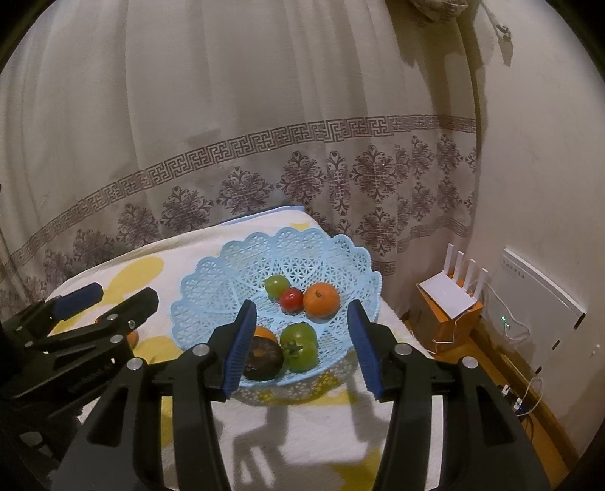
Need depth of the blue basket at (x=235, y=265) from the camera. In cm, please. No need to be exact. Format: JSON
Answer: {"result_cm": 30}
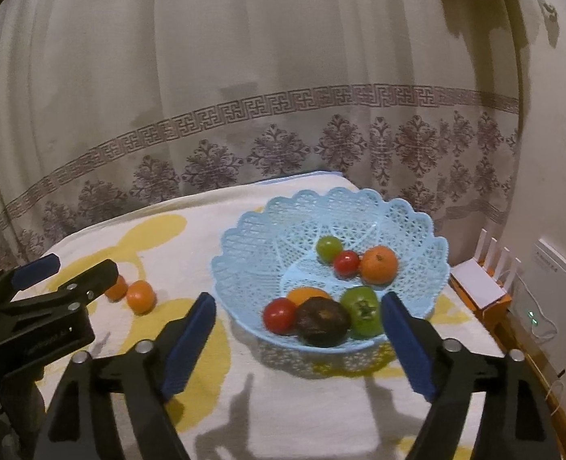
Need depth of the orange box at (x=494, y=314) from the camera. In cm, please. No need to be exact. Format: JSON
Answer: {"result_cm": 62}
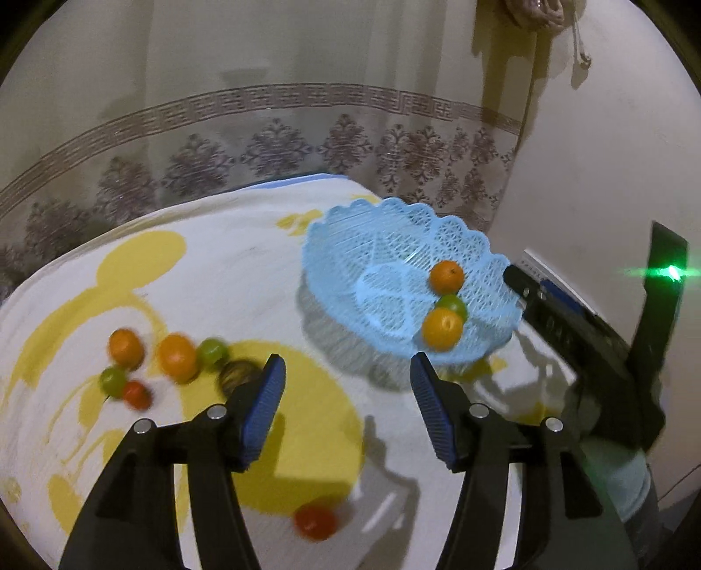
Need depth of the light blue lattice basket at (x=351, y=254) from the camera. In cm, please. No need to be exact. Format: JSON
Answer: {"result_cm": 29}
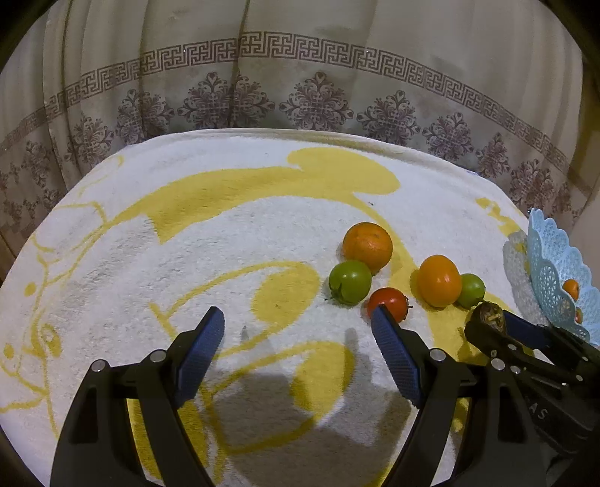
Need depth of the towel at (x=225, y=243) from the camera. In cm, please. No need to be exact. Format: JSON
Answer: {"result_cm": 18}
